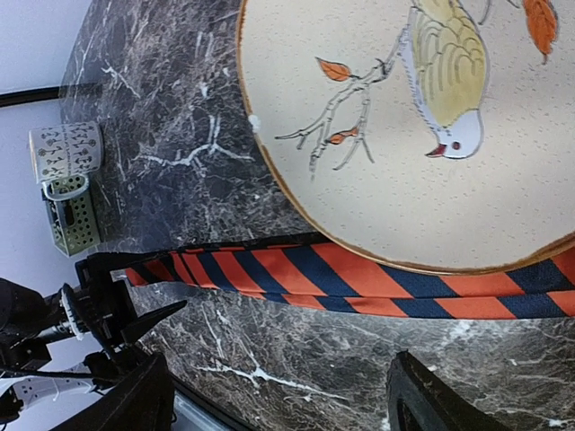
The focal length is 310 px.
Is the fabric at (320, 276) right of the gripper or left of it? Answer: right
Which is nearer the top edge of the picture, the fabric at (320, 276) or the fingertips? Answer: the fabric at (320, 276)
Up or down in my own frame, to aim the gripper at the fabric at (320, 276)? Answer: down
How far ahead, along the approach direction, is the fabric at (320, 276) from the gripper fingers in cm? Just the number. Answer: 8.3
